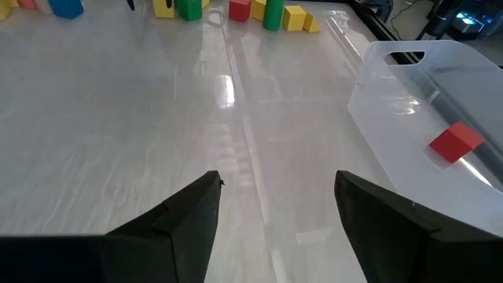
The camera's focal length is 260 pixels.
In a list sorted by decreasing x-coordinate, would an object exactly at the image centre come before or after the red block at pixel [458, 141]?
after
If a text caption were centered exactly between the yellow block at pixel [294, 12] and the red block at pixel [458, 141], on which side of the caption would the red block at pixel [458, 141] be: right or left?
right
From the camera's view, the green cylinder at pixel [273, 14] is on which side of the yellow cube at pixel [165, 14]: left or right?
right
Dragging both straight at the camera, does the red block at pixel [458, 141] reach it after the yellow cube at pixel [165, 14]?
no
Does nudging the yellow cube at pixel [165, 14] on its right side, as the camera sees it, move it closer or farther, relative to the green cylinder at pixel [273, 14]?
farther
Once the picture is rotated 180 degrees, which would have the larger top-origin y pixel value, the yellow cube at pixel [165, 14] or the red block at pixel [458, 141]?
the yellow cube
